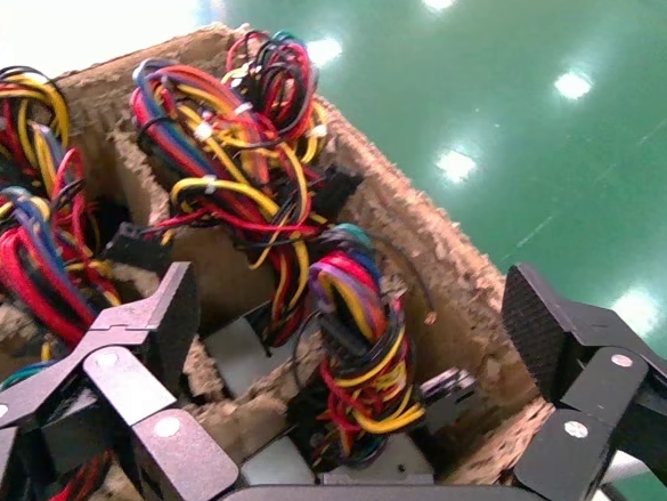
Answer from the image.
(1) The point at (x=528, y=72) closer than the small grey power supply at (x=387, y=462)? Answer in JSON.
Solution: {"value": false}
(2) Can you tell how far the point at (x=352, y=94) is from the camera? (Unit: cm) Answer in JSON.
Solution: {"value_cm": 152.3}
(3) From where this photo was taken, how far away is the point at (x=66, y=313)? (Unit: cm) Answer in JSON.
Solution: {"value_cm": 17.4}
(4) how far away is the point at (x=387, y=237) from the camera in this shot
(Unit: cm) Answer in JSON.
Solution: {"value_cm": 22.3}
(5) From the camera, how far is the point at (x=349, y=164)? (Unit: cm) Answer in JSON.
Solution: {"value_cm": 22.6}
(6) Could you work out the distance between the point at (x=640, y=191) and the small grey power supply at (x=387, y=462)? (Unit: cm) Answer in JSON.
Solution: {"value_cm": 146.4}
